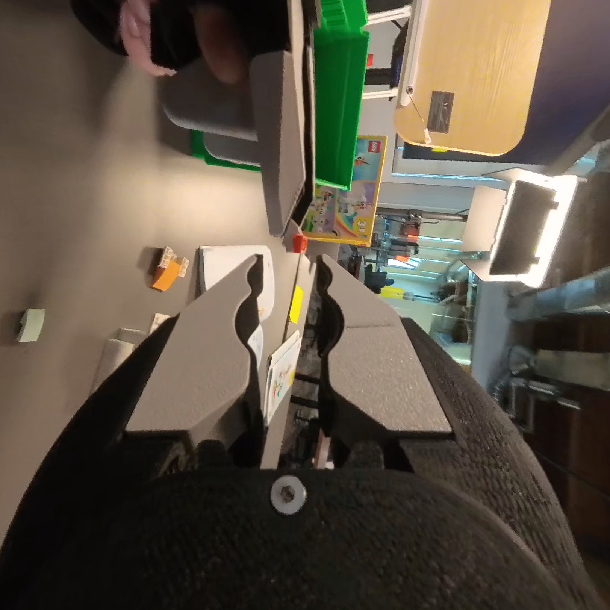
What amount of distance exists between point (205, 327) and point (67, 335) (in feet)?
0.468

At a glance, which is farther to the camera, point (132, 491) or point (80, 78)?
point (80, 78)

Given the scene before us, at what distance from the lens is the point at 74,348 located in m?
0.184

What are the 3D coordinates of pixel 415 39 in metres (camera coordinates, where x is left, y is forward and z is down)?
(-0.189, 0.502, -0.460)

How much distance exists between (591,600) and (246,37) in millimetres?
156

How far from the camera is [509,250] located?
1.939 ft

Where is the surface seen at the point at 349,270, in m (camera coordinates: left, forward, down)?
(-0.554, 3.865, -0.457)

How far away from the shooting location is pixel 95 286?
0.188 meters

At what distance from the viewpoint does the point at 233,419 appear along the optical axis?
71 mm

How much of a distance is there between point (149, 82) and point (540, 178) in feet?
2.117

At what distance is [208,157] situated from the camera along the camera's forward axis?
0.236 m

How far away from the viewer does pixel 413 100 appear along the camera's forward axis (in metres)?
0.534

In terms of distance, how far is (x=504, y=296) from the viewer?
4869 mm

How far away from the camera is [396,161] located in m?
4.785

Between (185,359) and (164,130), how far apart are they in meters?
0.215

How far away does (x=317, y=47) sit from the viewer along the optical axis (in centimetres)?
41.4

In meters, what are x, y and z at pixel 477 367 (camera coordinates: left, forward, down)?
(-2.586, 4.793, 0.911)

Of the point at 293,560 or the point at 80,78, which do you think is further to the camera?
the point at 80,78

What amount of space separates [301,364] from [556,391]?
9.578 ft

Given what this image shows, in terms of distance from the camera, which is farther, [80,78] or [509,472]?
[80,78]
